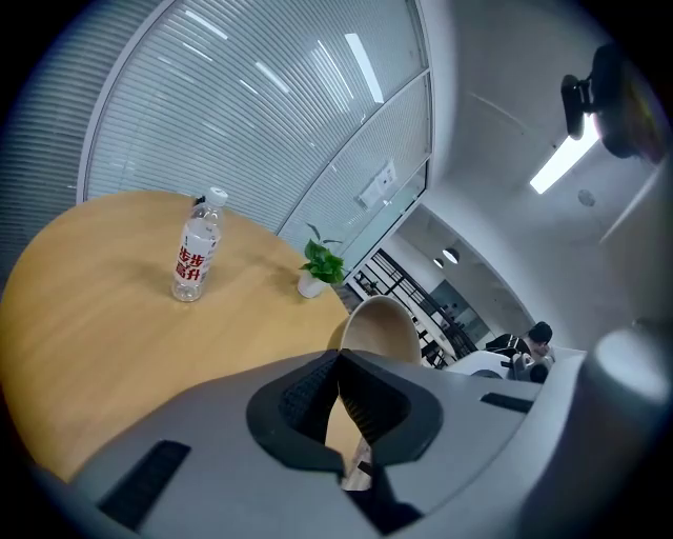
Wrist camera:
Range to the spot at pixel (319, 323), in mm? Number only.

499

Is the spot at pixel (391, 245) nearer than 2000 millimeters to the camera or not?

No.

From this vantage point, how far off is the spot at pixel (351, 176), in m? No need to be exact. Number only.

1.14

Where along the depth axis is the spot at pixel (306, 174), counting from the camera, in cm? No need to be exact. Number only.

88

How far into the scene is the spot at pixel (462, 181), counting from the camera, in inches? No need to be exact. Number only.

88

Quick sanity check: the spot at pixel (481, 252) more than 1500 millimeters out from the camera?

Yes.

